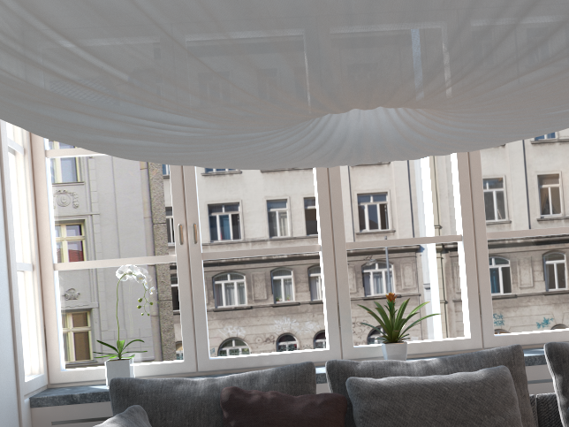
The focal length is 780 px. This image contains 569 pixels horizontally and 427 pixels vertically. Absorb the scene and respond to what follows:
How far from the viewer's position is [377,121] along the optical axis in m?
1.50

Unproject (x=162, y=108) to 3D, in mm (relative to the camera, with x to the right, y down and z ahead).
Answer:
(-175, -150, 1142)

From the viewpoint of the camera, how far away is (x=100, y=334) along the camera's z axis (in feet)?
196

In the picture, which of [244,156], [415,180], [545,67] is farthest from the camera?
[415,180]

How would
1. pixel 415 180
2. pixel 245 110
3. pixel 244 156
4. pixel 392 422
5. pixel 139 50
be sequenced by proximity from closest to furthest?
pixel 139 50 < pixel 245 110 < pixel 244 156 < pixel 392 422 < pixel 415 180

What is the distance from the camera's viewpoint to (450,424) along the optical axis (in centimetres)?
284

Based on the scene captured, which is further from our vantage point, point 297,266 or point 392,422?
point 297,266

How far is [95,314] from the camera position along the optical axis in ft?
196

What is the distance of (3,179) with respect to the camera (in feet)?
10.4

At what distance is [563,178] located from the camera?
51016mm

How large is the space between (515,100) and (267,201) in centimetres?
5870

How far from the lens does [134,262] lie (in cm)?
368

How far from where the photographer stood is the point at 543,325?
5036 centimetres

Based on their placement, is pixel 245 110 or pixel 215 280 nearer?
pixel 245 110

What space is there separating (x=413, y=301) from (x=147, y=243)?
68.0 ft

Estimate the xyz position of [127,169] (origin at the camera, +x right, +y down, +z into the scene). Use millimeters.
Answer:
(-12049, -3343, 60758)

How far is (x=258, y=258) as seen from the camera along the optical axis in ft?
196

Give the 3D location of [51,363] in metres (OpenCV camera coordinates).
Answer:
(-1.08, 0.70, 3.59)

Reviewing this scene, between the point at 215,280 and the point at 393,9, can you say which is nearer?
the point at 393,9

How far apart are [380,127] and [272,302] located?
5786 centimetres

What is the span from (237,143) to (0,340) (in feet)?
6.39

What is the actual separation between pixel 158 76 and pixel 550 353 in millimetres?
2579

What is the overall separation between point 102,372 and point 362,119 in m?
2.50
